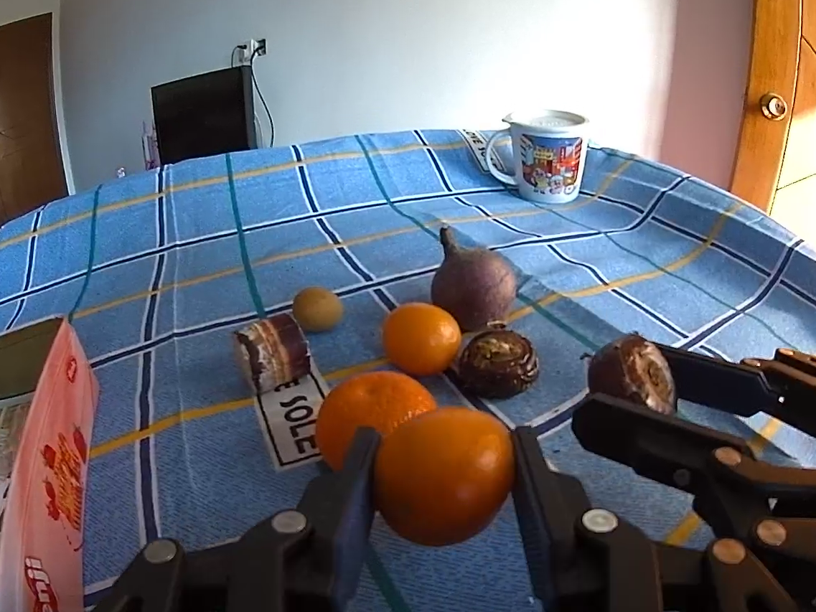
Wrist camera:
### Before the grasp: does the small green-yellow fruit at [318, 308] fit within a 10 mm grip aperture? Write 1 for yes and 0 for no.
0

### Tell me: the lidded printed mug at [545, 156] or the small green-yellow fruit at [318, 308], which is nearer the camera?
The small green-yellow fruit.

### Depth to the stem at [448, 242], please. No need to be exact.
241 mm.

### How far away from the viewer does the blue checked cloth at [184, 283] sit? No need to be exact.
292 mm.

